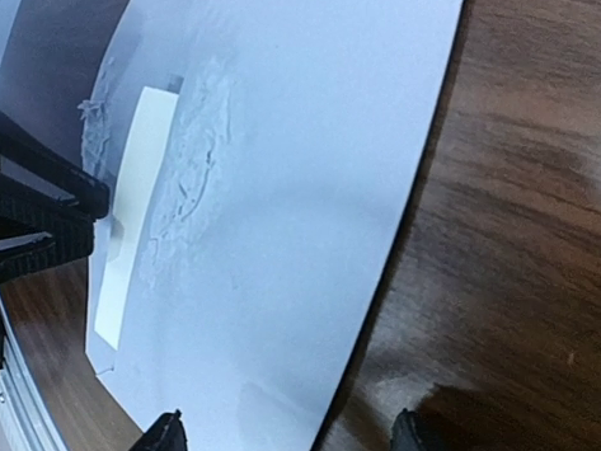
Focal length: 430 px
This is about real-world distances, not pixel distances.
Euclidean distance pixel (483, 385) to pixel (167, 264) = 11.2 centimeters
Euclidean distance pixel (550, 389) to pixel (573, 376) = 0.6 centimeters
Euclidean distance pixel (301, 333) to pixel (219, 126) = 7.1 centimeters
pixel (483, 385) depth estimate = 8.6 centimeters
